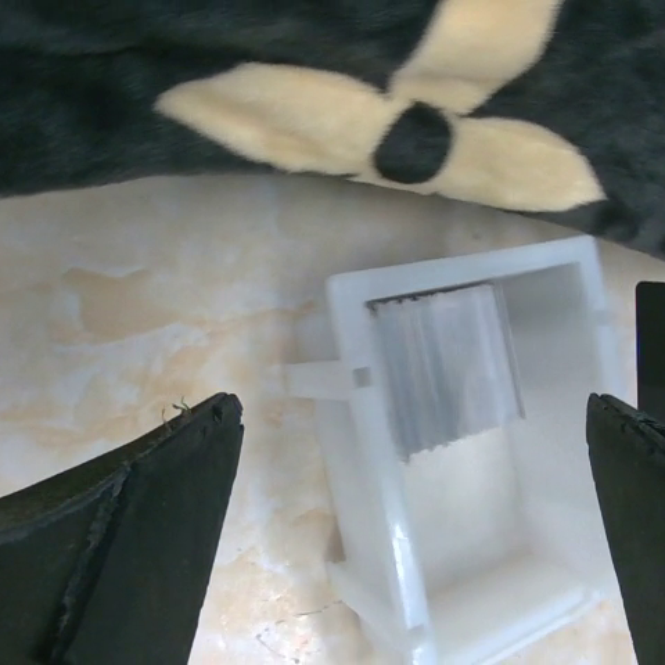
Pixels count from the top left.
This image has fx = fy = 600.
In the photo, the pale plastic box at 477,567 is found to the right of the gripper.
Moving straight along its axis, the tool tip reaches the level of the pale plastic box at 477,567 after 1 inch.
